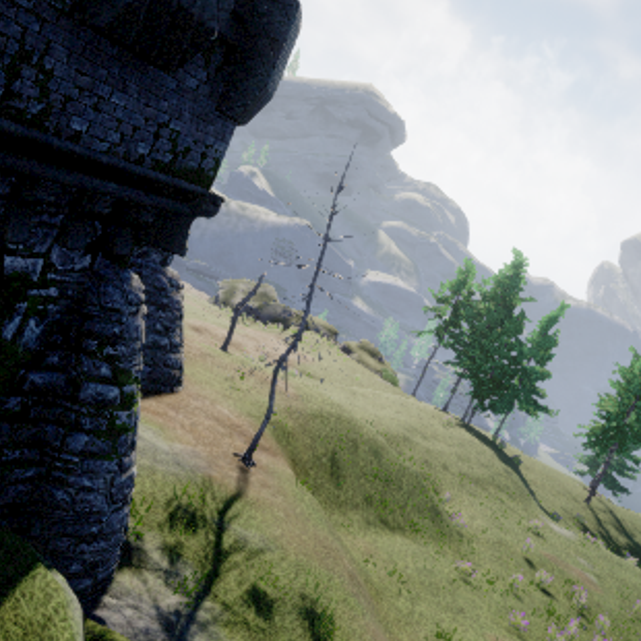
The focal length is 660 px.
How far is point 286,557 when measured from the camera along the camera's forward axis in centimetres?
1426

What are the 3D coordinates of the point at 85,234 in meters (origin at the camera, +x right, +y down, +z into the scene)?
(-3.13, -1.15, 8.90)

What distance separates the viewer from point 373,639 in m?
13.4

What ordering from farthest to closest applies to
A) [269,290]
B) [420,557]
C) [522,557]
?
[269,290] > [522,557] > [420,557]

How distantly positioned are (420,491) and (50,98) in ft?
67.7

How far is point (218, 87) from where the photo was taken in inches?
371

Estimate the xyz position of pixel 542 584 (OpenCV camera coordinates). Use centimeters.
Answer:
(802, 947, 2372)

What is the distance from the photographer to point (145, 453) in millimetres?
15169

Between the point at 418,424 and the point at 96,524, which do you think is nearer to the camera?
the point at 96,524

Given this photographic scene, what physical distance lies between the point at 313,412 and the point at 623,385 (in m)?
28.8

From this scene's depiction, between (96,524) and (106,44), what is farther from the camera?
(96,524)

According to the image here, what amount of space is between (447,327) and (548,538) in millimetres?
26432

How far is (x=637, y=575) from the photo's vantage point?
3068 cm

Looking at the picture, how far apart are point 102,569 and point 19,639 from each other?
2.96 meters

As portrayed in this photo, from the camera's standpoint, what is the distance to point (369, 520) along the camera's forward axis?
21.3 metres

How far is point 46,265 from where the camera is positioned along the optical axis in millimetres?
8767

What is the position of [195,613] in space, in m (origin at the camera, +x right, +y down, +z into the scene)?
(-2.14, 5.04, 11.49)

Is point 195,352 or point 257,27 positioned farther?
point 195,352

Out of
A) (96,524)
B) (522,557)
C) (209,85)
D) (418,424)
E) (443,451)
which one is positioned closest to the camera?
(209,85)

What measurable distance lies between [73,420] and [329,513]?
40.0 feet

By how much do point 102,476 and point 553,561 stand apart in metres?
21.9

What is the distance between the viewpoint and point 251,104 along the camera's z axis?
9771 millimetres

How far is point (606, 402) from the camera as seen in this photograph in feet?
146
